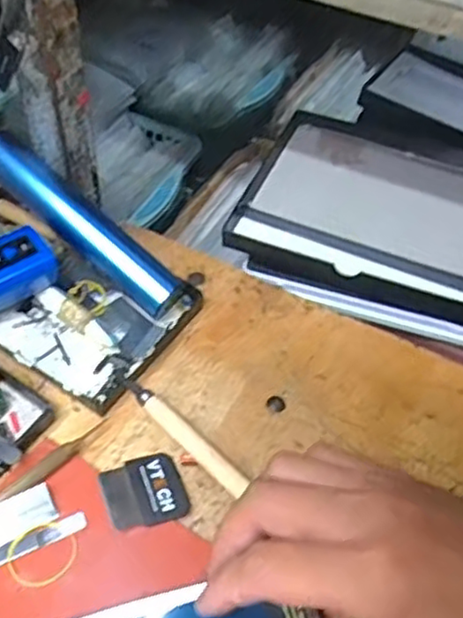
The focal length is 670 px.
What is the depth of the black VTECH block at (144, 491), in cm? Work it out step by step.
Endpoints: (106, 507), (182, 481)
True size: about 4.2 cm
Size in pixels = sqrt((182 - 106)^2 + (507 - 481)^2) = 80 px
Depth = focal length * true size / size in pixels = 670 * 4.2 / 80 = 35.2 cm
